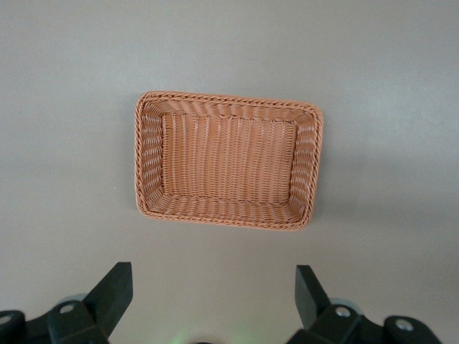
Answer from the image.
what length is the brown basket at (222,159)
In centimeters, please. About 34.3 cm
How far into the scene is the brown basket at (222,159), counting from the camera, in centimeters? About 58.3 cm
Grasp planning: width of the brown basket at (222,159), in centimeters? About 24.1 cm
